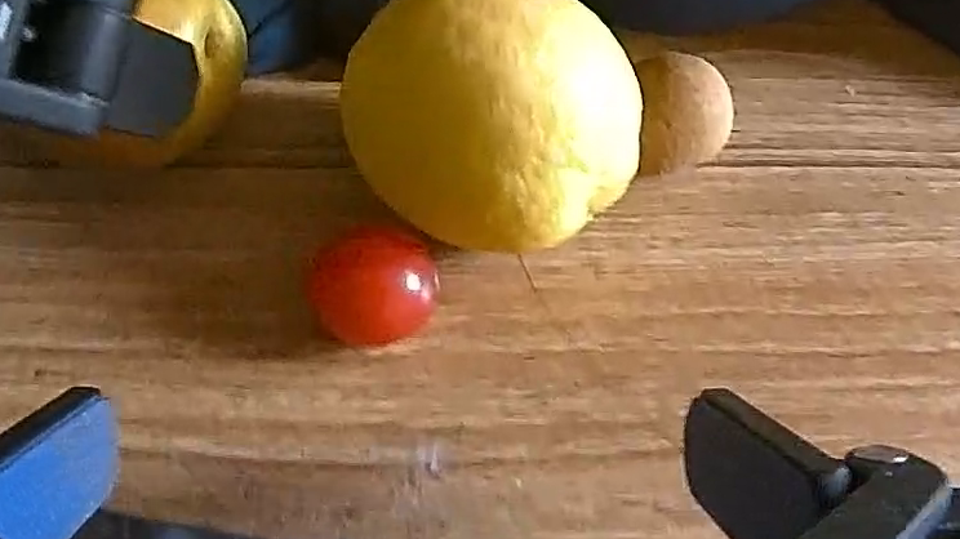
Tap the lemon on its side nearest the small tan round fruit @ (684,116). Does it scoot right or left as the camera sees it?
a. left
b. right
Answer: a.
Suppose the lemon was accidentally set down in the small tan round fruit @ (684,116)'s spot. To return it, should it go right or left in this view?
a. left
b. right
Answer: a.
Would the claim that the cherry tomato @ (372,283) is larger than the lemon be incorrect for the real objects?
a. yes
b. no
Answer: a.
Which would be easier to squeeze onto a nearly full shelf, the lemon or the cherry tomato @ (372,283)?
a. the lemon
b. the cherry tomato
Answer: b.
